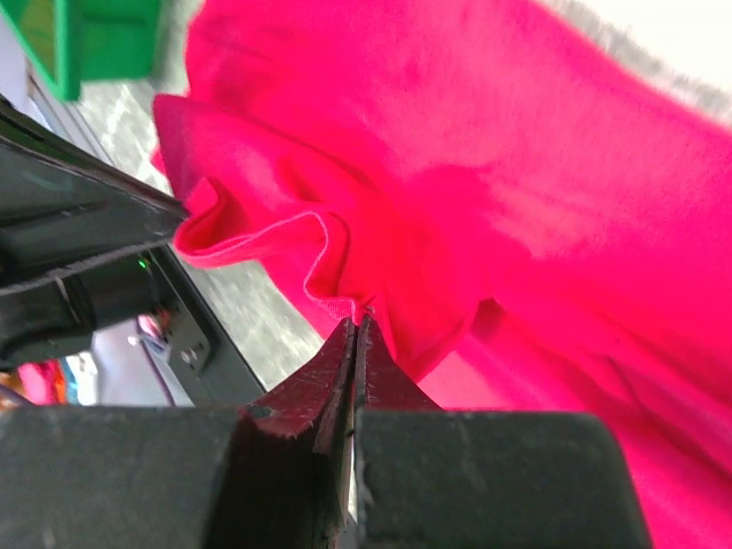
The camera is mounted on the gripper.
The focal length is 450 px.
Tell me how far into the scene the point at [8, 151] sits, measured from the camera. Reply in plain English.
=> It's roughly 167 millimeters from the lens.
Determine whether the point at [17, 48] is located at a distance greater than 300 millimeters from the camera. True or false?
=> true
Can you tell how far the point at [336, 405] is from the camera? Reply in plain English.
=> It's about 80 millimeters away.
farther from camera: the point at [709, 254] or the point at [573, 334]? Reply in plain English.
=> The point at [573, 334], I'd say.
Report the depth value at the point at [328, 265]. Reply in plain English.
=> Roughly 164 millimeters from the viewpoint.
